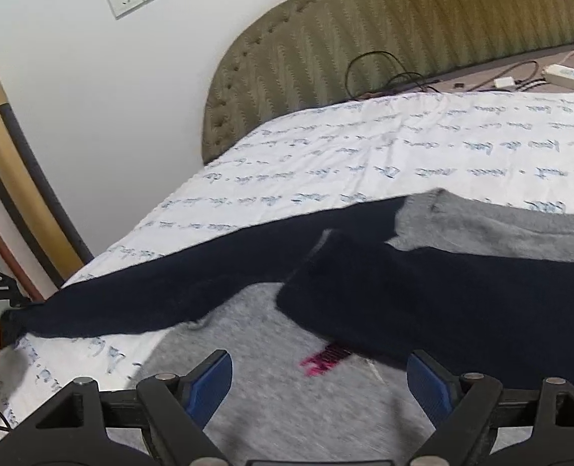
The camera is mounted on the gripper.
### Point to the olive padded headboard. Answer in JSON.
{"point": [426, 33]}

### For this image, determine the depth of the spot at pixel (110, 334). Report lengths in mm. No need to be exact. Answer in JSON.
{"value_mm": 344}

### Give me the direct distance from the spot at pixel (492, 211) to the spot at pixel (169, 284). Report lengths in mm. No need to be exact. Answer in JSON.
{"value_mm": 316}

